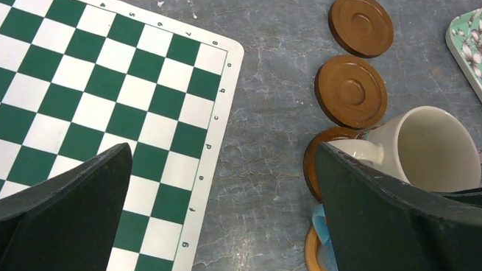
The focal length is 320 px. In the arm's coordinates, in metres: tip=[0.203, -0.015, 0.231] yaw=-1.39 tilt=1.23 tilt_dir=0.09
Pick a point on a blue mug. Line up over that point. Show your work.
Blue mug: at (326, 261)
Where the gripper would land: (175, 192)
Offset right in the image ≈ 0.160 m
Offset up in the image ≈ -0.072 m
Image right, in the arm's axes = (cos(yaw), sin(yaw)) = (cos(-1.39), sin(-1.39)) = (0.180, -0.984)
Image up, in the arm's axes = (-sin(yaw), cos(yaw)) = (0.984, 0.180)
Move = offset right · image right + offset up · image up = 0.160 · (0.180, -0.984) + (-0.072) · (0.984, 0.180) = (-0.042, -0.170) m
New position = tip + move = (0.203, -0.015) + (-0.042, -0.170) = (0.161, -0.185) m
Length of the move = √((-0.042)² + (-0.170)²) = 0.175 m
Already lined up (within 0.02 m)? 0.175 ≥ 0.02, so no
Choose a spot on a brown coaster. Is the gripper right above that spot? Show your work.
Brown coaster: at (350, 88)
Where the gripper would land: (175, 192)
Offset right in the image ≈ 0.238 m
Offset up in the image ≈ 0.146 m
Image right, in the arm's axes = (cos(yaw), sin(yaw)) = (cos(-1.39), sin(-1.39)) = (0.180, -0.984)
Image up, in the arm's axes = (-sin(yaw), cos(yaw)) = (0.984, 0.180)
Move = offset right · image right + offset up · image up = 0.238 · (0.180, -0.984) + 0.146 · (0.984, 0.180) = (0.187, -0.208) m
New position = tip + move = (0.203, -0.015) + (0.187, -0.208) = (0.390, -0.223) m
Length of the move = √(0.187² + (-0.208)²) = 0.280 m
Lined up (within 0.02 m)? 0.280 ≥ 0.02, so no
